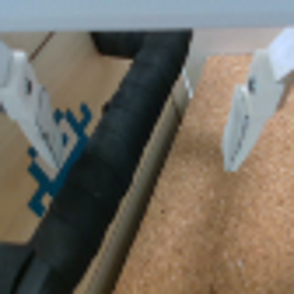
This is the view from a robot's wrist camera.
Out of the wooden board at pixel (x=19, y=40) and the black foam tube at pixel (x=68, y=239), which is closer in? the black foam tube
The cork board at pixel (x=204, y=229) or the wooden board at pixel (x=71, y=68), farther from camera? the cork board
